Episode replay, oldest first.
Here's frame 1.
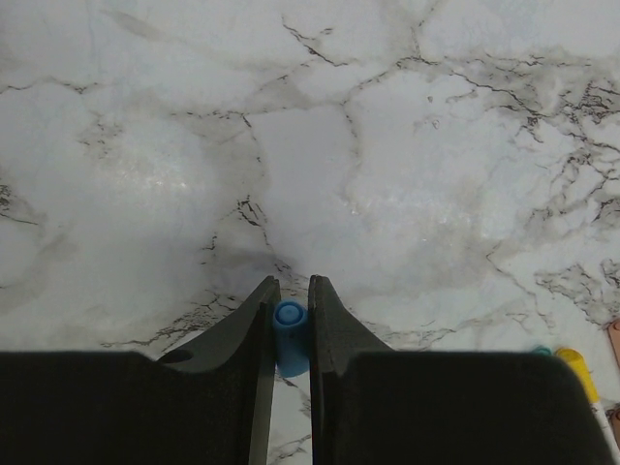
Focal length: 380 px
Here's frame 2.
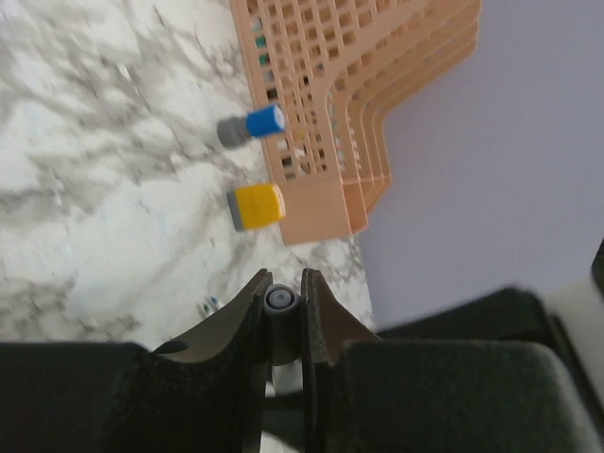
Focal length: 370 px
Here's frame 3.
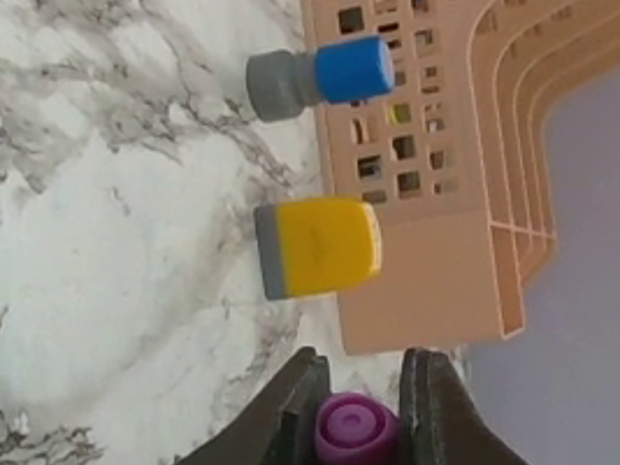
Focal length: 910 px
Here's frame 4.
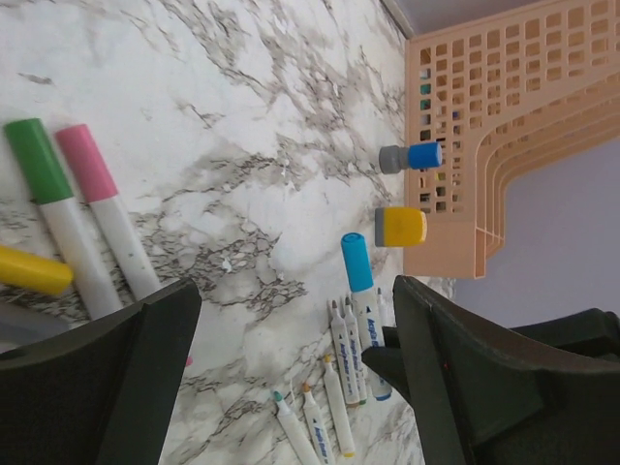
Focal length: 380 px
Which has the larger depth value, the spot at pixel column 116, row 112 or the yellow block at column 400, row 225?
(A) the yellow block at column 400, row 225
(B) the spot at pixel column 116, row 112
(A) the yellow block at column 400, row 225

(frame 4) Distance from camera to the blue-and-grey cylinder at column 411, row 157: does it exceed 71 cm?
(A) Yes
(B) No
(B) No

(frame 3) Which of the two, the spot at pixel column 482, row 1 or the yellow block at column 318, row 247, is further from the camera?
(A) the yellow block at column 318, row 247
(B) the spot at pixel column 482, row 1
(B) the spot at pixel column 482, row 1

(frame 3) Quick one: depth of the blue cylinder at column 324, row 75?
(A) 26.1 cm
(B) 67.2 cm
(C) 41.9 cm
(C) 41.9 cm

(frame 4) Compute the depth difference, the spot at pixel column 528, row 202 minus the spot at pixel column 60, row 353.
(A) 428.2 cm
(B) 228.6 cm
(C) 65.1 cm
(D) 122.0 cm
(C) 65.1 cm

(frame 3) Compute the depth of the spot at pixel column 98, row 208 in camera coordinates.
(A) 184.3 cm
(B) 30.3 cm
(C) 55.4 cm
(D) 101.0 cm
(B) 30.3 cm

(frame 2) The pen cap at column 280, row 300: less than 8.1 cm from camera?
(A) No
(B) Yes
(A) No

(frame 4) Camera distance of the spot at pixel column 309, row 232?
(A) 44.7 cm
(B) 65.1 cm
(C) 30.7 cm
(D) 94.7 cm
(C) 30.7 cm

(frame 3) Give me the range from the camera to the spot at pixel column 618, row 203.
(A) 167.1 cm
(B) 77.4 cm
(B) 77.4 cm

